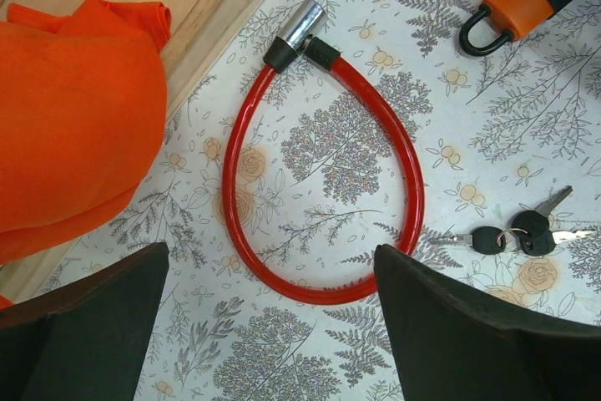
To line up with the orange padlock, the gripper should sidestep right.
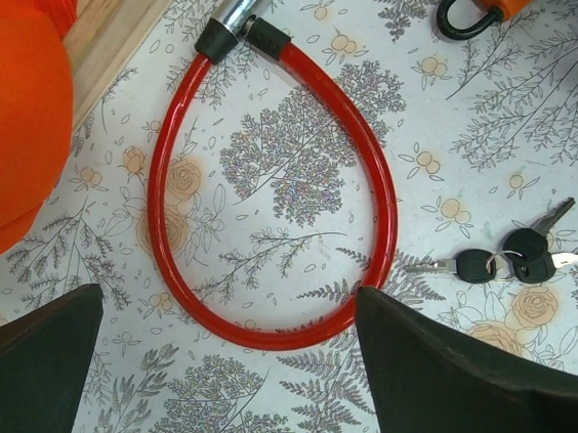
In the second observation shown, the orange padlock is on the right.
